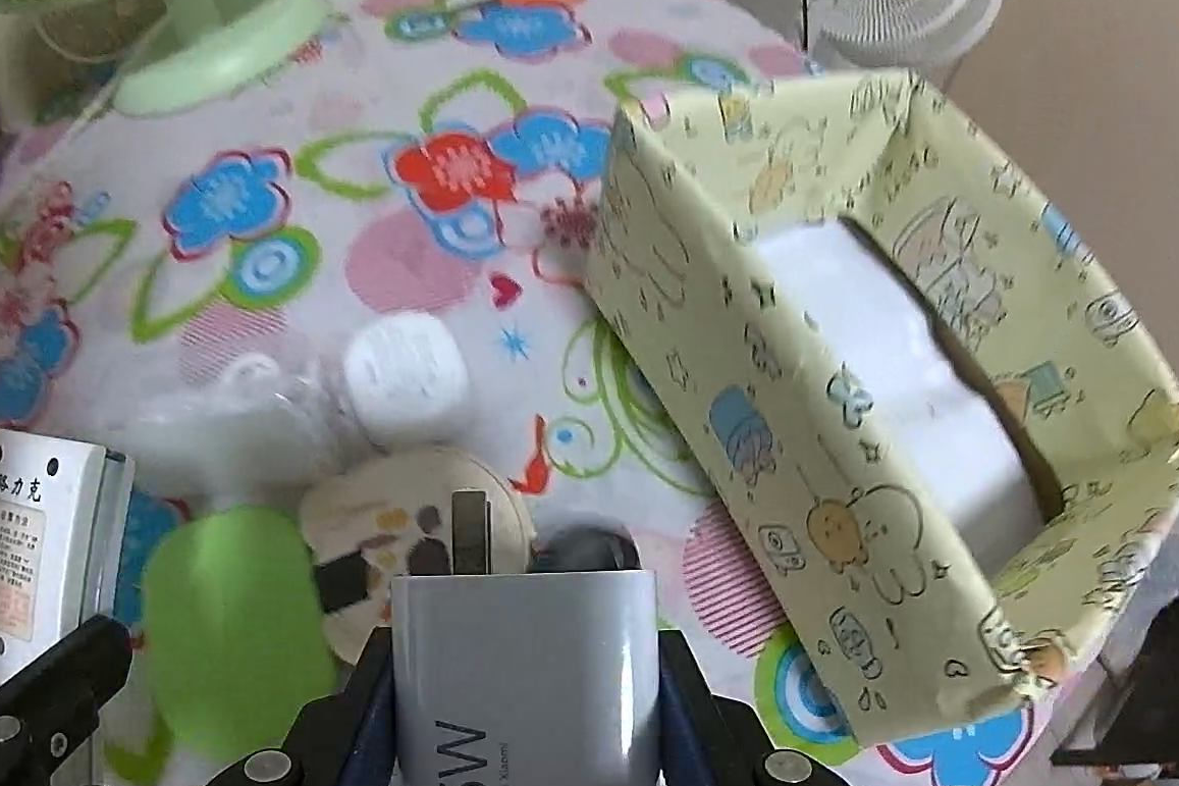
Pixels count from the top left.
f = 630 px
- the white round case near (406, 382) to the yellow patterned box near (869, 443) straight line: 15.3 centimetres
- the white round case - width: 4.5 centimetres
- front-most of the yellow patterned box, the white round case: The yellow patterned box
